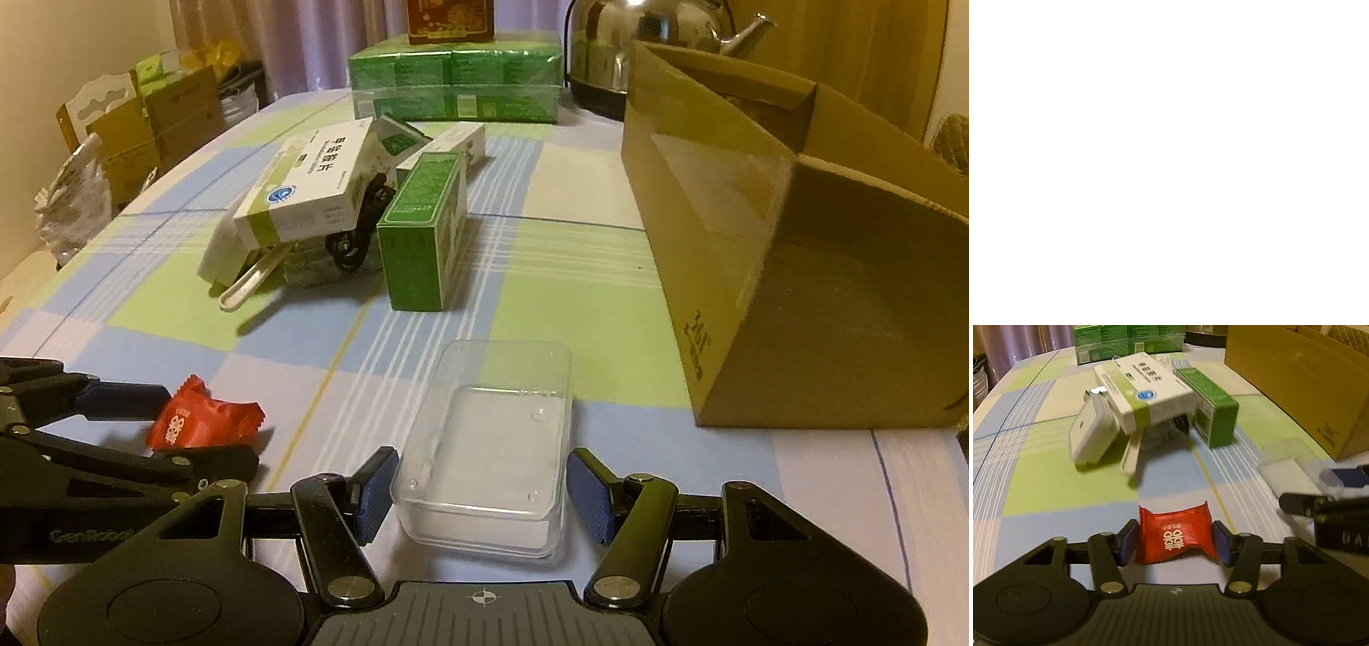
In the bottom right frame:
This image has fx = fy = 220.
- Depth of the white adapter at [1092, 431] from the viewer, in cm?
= 19.0
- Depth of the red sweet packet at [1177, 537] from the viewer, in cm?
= 14.4
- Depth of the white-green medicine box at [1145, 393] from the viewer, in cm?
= 18.9
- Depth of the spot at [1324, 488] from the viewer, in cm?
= 16.6
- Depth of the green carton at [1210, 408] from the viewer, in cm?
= 21.1
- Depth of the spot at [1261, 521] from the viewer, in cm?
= 18.3
